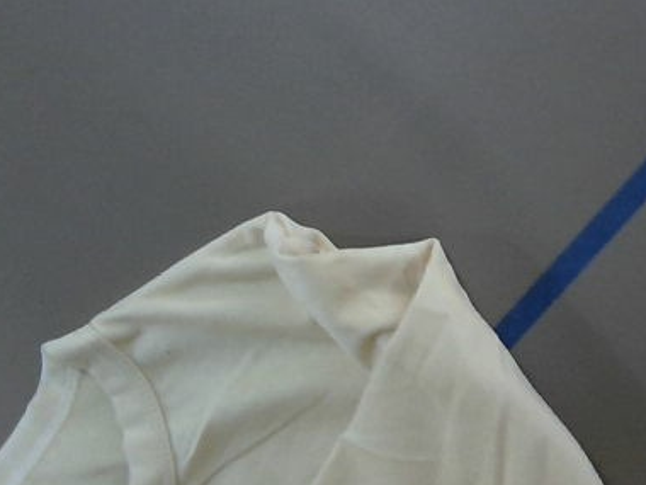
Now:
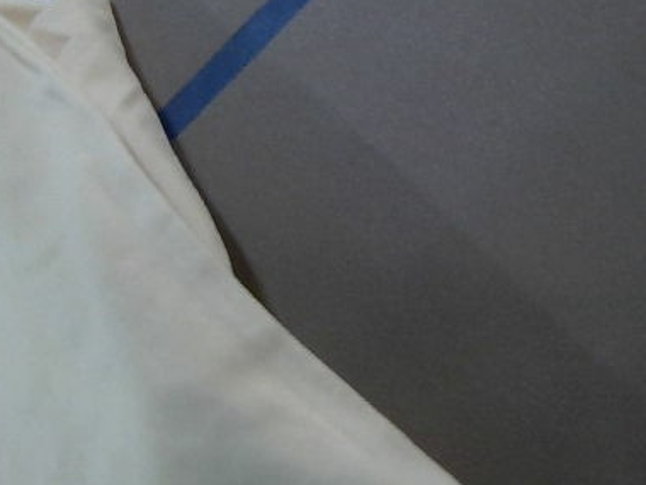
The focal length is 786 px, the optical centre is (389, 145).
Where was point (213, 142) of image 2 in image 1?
[540, 359]
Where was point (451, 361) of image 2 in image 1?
out of view
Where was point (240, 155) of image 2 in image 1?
[564, 370]
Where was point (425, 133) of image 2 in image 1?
out of view
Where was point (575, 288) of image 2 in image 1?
out of view
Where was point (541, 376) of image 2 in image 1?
out of view
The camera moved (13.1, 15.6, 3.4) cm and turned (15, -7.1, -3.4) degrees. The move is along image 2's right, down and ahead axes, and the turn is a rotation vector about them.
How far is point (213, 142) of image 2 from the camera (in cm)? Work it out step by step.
Match in image 1: (540, 359)
Lens distortion: small
With the camera's turn undone = (540, 359) rotated by (-15, 7.1, 3.4) degrees = (648, 629)
Parallax in y = 629 - 142 = 487 px
Pixels from centre = 629 - 145 = 484 px
Depth = (focal length * move down - pixels from centre * move ahead) / parallax = (786 * 15.6 - 484 * 3.4) / 487 = (12261.6 - 1645.6) / 487 = 10616 / 487 = 21.8 cm
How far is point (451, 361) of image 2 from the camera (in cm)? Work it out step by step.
Match in image 1: out of view, so can't triangulate
Depth by eye: about 18.5 cm
